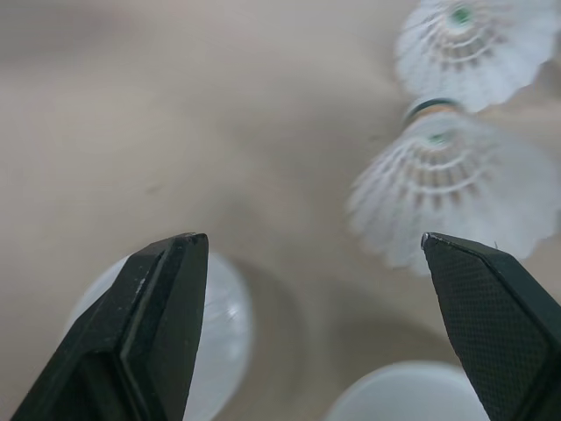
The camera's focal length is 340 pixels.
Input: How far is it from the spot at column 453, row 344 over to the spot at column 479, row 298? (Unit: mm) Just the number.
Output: 18
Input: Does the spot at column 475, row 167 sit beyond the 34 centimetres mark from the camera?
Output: no
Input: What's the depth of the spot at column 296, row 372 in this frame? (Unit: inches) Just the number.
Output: 4.7
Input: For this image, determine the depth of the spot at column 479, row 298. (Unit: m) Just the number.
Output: 0.074
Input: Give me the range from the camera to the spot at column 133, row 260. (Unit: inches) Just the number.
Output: 2.8
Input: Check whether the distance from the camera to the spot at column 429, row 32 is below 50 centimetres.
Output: yes
